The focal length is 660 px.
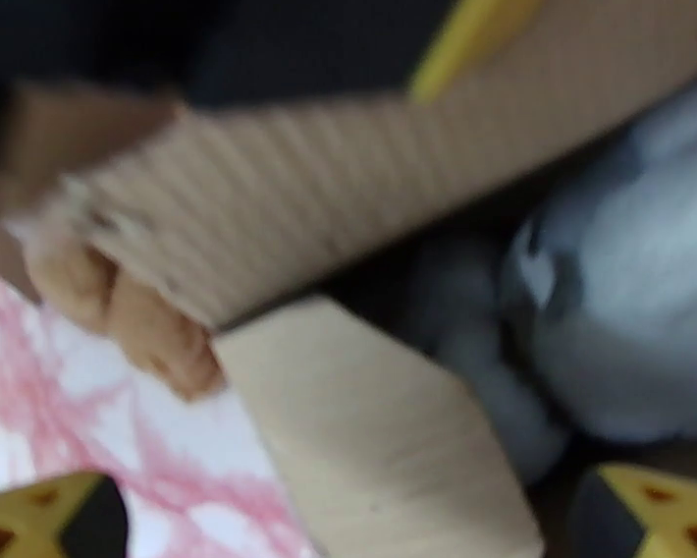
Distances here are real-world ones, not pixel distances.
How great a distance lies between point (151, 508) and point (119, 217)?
30.7cm

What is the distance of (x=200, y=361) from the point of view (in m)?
0.356

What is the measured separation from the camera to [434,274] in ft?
0.803

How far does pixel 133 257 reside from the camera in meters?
0.153

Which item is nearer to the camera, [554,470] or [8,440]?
[554,470]

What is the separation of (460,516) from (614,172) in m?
0.119

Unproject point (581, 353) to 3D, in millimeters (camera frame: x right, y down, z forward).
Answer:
(81, 27, 217)

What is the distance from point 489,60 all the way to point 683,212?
9.2cm

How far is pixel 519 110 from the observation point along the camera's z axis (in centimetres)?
14.8

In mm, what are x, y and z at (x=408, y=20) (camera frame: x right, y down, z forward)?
(9, -39, 93)

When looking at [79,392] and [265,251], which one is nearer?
[265,251]

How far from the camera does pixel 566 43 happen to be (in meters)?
0.134

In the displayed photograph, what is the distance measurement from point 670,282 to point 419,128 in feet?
0.340

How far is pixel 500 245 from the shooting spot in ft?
0.832

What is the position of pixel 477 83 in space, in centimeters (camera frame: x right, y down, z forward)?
(2.8, -4.2, 13.6)

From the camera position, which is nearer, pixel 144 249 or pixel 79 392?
pixel 144 249

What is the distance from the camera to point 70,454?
1.359ft

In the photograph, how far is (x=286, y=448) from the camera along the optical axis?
17.9cm

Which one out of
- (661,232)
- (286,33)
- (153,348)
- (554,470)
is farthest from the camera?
(153,348)

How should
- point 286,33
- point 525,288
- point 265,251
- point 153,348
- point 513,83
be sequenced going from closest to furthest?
1. point 286,33
2. point 513,83
3. point 265,251
4. point 525,288
5. point 153,348

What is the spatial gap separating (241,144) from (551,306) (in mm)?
131

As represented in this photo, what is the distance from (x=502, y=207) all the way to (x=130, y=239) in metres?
0.156

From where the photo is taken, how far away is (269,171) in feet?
0.460
